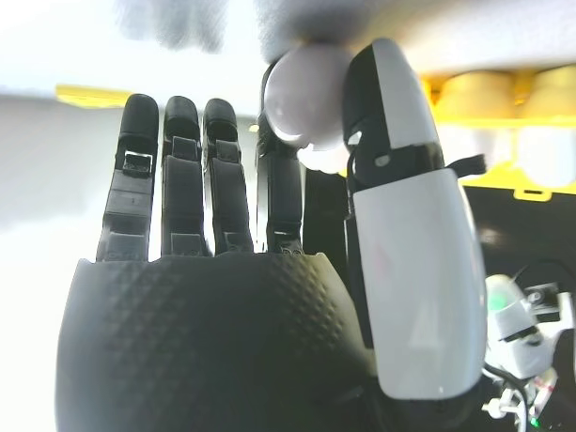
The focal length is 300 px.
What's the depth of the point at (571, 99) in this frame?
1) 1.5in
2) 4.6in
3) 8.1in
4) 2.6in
2) 4.6in
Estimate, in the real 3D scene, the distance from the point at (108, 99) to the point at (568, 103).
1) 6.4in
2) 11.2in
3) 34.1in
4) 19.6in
2) 11.2in
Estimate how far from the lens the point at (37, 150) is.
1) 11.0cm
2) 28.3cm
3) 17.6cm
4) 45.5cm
2) 28.3cm
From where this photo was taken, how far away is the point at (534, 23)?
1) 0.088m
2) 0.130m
1) 0.088m
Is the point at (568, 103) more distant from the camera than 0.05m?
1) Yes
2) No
1) Yes
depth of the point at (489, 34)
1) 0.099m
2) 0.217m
1) 0.099m
